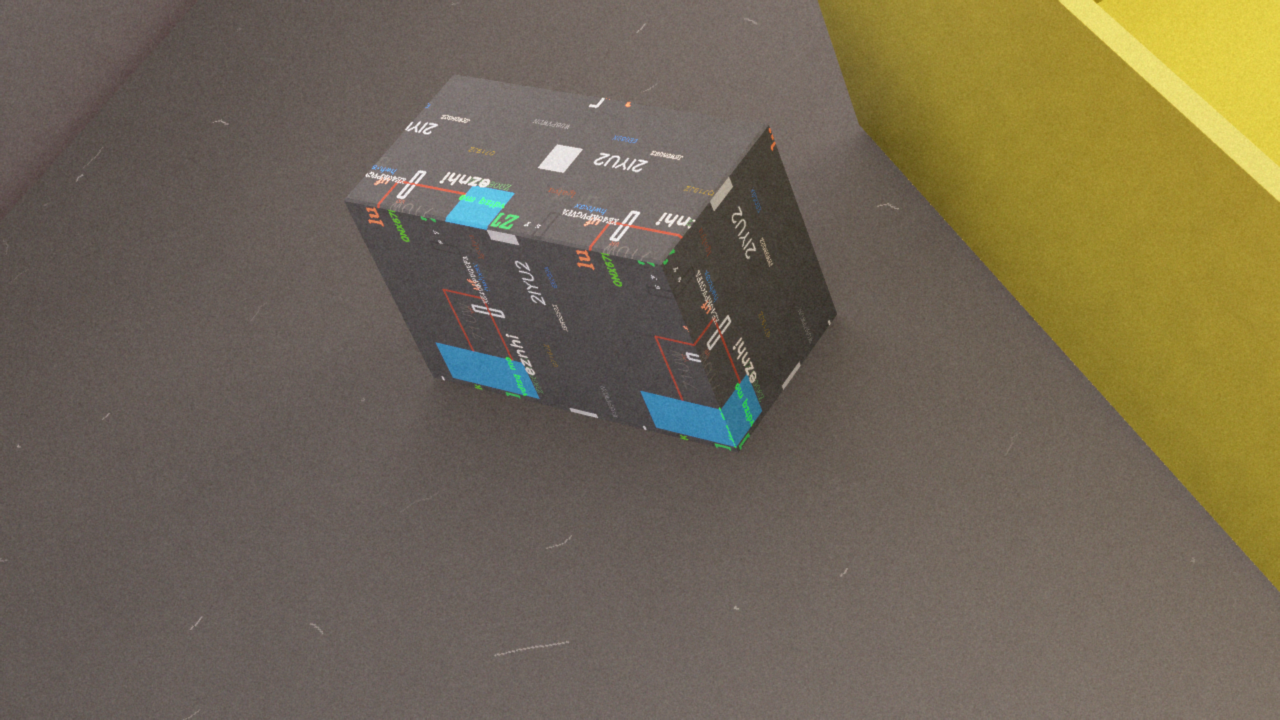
Okay, pixel (1191,267) versus the box at (597,256): which one's closer to the camera? Pixel (1191,267)
What distance separates the box at (597,256) from pixel (857,490)? Use mm. A rough figure will do. Write numbers in words. One hundred two millimetres
State how much farther from the camera pixel (244,703) is than pixel (1052,123). Use mm. A rough figure will do. Write numbers in words. One hundred twelve millimetres
Find the depth of pixel (896,66). Use mm. A rough figure will do. Write numbers in words. Eight hundred twenty millimetres
Range to pixel (857,490)? Use mm. A rough figure will do. Write numbers in words. Seven hundred ninety-one millimetres
From the camera's point of view, how much farther is pixel (1129,14) than pixel (1130,597)? Use mm. A rough figure will do. Write numbers in words. One hundred seventy-one millimetres
For the log: distance between pixel (1129,14) and pixel (244,703)? Use mm. A rough figure will do. Write numbers in words. Three hundred sixty-five millimetres
